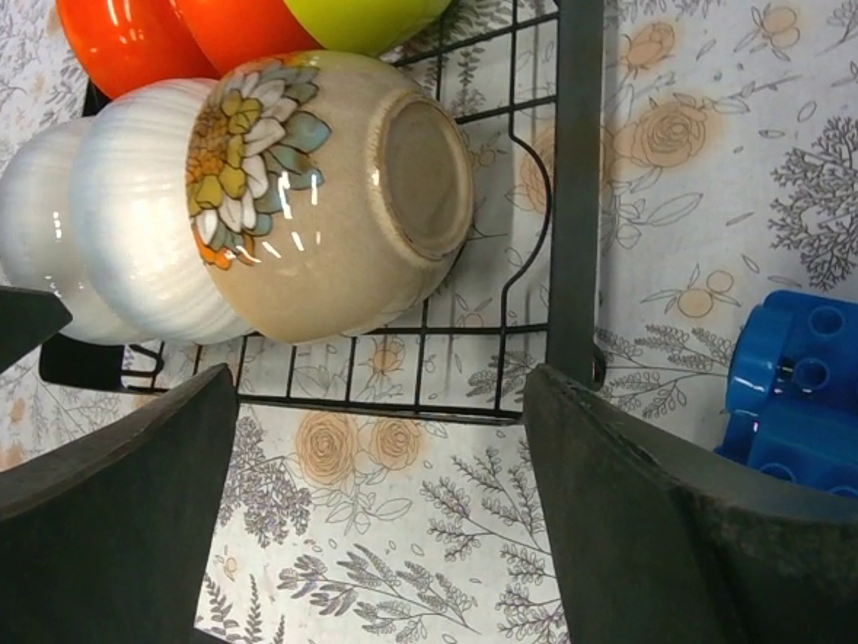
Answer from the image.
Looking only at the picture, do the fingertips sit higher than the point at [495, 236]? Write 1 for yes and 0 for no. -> 0.
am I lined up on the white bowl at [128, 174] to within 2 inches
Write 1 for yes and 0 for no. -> 0
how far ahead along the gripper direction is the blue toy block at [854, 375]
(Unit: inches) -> It's 0.7 inches.
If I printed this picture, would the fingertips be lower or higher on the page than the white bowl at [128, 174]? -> In the picture, the fingertips appear lower than the white bowl at [128, 174].
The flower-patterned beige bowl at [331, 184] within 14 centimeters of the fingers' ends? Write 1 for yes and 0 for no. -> 1
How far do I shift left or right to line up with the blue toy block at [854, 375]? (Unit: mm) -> For the blue toy block at [854, 375]: 136 millimeters right.
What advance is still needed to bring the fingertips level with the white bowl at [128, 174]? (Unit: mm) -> About 105 millimeters along the axis.
